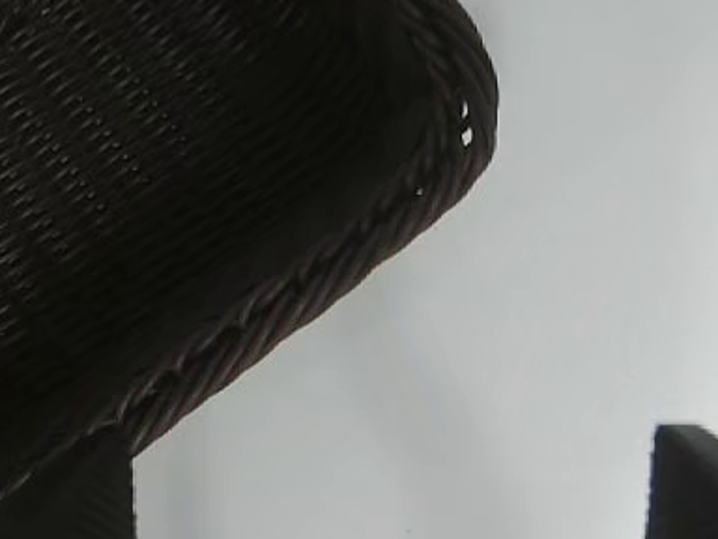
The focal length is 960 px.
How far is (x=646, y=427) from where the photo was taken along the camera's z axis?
0.33 m

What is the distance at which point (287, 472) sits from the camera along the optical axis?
34.8cm

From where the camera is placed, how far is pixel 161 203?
0.35 meters

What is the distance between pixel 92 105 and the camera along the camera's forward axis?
0.35 meters

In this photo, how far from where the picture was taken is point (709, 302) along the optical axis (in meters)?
0.33

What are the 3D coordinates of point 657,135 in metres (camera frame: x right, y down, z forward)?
(0.103, -0.046, 0.329)

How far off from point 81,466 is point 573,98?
26.5 centimetres

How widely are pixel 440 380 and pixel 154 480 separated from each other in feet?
0.37

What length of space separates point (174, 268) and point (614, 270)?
15.7 centimetres

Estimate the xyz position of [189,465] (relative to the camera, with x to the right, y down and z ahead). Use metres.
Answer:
(-0.062, 0.072, 0.354)

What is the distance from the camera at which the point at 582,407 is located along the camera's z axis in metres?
0.33

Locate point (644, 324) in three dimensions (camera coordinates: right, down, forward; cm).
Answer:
(9.8, 1.9, 32.9)

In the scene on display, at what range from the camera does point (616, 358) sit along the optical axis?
33.0 centimetres

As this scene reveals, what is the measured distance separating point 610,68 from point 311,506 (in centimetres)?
18.7

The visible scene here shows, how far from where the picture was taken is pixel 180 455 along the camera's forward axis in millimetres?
355

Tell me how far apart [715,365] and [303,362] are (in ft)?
0.47

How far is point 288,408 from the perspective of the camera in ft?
1.14

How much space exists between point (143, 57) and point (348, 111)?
78 mm
